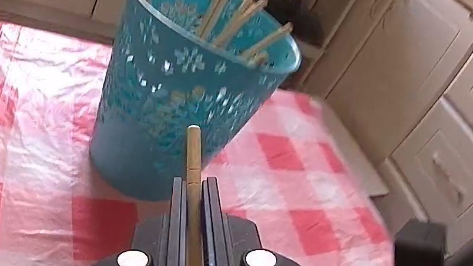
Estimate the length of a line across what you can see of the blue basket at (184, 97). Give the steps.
Real span: about 11.1 cm
Edge pixels: (106, 70), (259, 109)
Span in pixels = sqrt((259 - 106)^2 + (109 - 70)^2) = 158 px
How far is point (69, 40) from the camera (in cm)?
41.6
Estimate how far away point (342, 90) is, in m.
1.082
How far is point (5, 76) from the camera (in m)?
0.324
